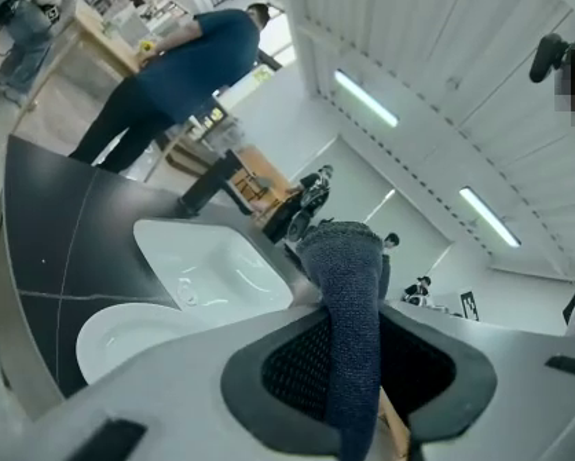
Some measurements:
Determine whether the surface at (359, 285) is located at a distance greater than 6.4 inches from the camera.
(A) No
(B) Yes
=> (A)
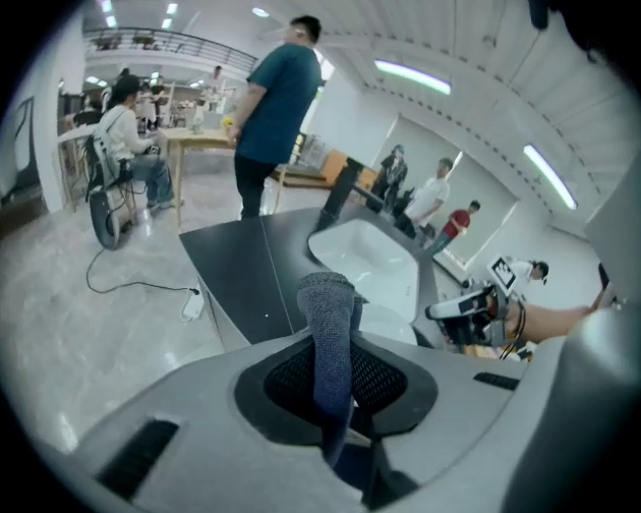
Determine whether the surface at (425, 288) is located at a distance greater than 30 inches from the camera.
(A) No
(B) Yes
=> (A)
